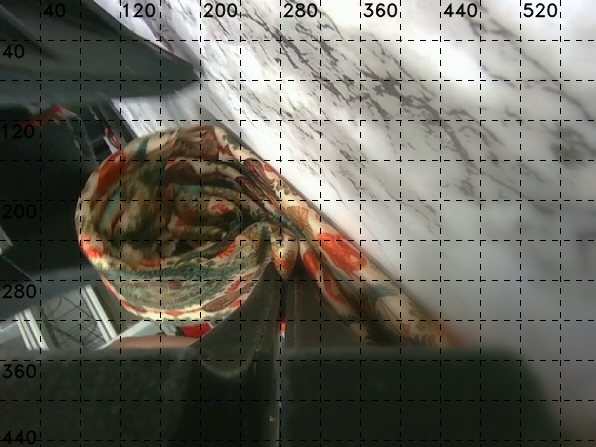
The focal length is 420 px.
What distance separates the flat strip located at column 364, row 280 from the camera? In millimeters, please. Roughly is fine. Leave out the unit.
102

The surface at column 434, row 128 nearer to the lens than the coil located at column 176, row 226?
Yes.

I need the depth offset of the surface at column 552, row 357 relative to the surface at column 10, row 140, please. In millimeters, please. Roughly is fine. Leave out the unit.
-103

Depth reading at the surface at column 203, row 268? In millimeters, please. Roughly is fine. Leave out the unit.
129

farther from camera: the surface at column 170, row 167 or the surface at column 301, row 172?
surface at column 170, row 167

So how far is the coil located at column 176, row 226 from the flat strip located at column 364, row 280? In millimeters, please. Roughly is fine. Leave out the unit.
77

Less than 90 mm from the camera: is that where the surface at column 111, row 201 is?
No.

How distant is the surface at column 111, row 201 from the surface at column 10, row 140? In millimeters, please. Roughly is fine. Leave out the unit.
63

